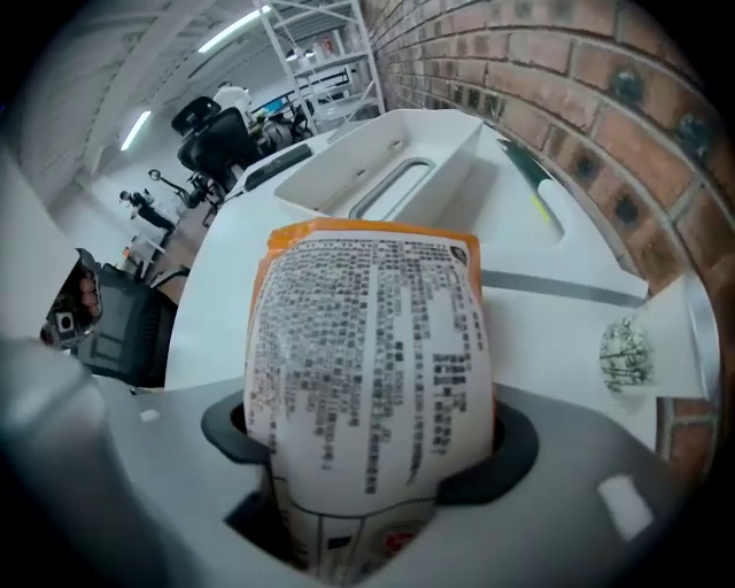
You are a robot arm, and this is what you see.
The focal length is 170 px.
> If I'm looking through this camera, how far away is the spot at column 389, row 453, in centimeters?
4
